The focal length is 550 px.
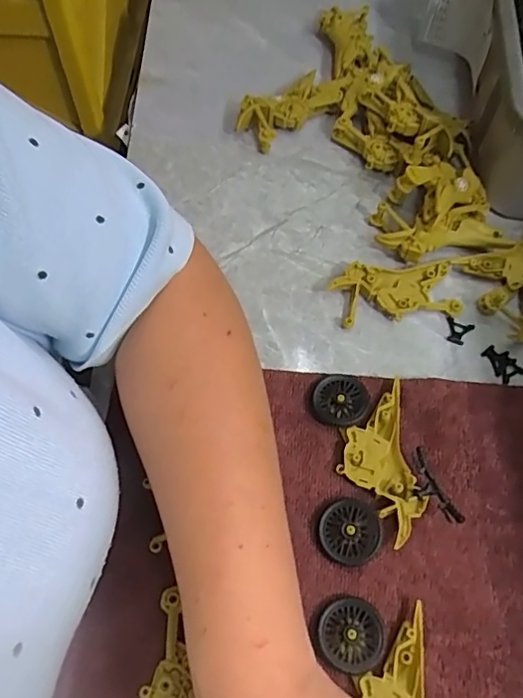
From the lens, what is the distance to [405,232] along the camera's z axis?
1.400ft

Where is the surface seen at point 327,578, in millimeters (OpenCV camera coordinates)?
(39, 135, 325)

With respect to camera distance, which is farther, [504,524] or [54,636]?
[504,524]

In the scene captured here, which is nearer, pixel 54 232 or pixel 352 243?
pixel 54 232

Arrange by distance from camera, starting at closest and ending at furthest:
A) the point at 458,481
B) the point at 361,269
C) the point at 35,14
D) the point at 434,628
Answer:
the point at 434,628 < the point at 458,481 < the point at 361,269 < the point at 35,14

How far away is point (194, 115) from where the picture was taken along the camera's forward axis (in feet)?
1.720

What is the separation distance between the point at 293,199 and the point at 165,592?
1.061 ft

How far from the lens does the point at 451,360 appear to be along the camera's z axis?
1.332 ft

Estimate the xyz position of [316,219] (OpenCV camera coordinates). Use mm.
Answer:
(46, -109, 463)

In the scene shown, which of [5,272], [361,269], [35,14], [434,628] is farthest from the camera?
[35,14]

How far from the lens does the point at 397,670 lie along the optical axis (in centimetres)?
30.0

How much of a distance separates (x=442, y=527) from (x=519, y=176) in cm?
28.3

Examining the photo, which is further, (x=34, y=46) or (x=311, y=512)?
(x=34, y=46)

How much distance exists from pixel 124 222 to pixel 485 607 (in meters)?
0.293

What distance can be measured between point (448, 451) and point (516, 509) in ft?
0.172

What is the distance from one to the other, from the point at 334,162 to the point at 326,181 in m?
0.026

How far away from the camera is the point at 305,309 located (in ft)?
1.387

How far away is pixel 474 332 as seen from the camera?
1.358 feet

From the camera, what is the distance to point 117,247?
263 millimetres

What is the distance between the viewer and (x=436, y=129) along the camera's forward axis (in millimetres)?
458

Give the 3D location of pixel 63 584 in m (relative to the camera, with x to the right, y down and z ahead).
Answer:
(-0.088, 0.104, 0.244)

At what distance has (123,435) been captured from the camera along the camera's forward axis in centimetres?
31.9

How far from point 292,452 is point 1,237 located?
217 millimetres
